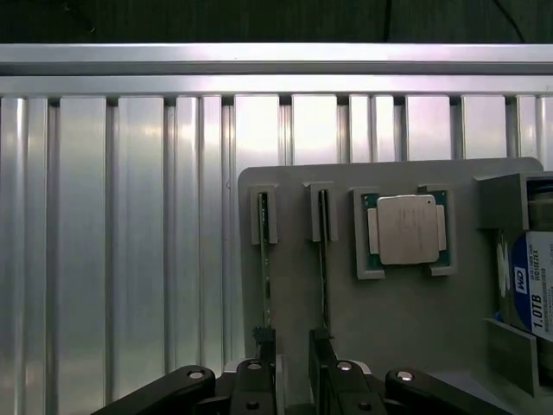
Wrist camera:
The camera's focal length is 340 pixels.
The real-world distance between the raised edge rail at (277, 59) and the holder plate at (406, 319) is approximately 0.197 m.
Seen from the camera, the raised edge rail at (277, 59) lies at a depth of 0.236 m.
From where the picture was taken, the spot at pixel (527, 39) is about 1.127 m away.
The distance from the camera to the holder plate at (406, 319) is 0.224 m.
Checking the spot at pixel (346, 365) against the spot at pixel (469, 177), the one with less depth is the spot at pixel (346, 365).
The spot at pixel (504, 345) is at a depth of 0.210 m.
From where the picture was taken, the spot at pixel (92, 195) is about 0.229 m away.
